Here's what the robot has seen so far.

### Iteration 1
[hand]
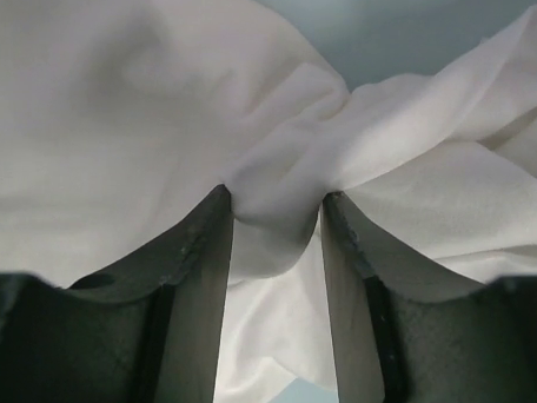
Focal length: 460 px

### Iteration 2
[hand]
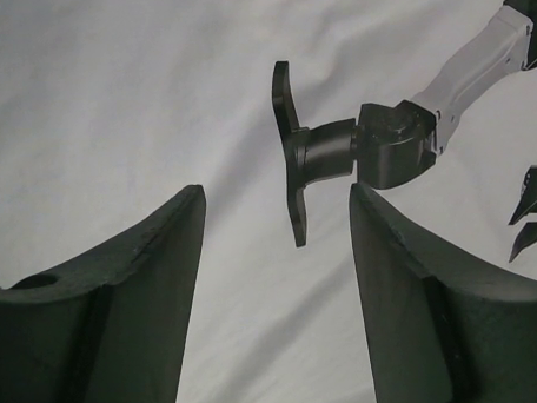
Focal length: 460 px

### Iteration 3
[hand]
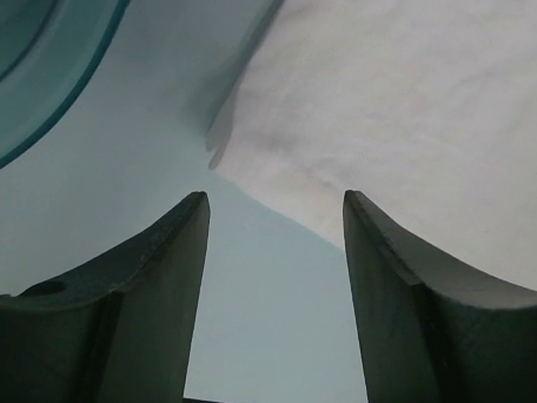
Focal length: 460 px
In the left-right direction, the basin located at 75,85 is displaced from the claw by three inches to the left.
